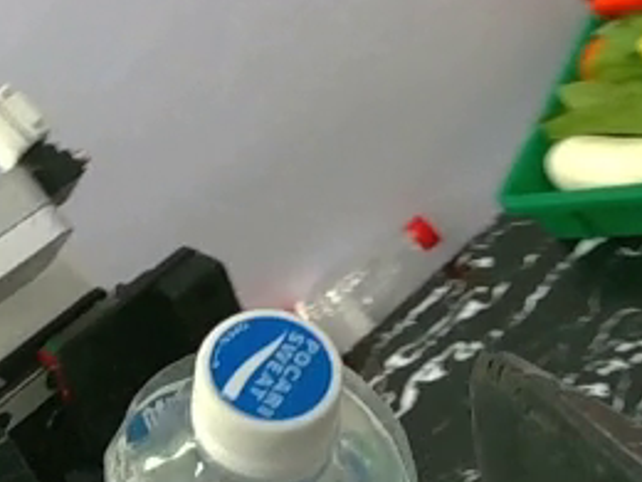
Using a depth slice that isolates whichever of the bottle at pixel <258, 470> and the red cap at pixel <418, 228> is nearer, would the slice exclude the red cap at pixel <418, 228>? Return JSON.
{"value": "yes"}
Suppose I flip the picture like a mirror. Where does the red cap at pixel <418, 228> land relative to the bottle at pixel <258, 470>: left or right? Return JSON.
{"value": "left"}
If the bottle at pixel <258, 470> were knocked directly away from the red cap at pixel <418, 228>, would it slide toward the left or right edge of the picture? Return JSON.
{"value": "left"}
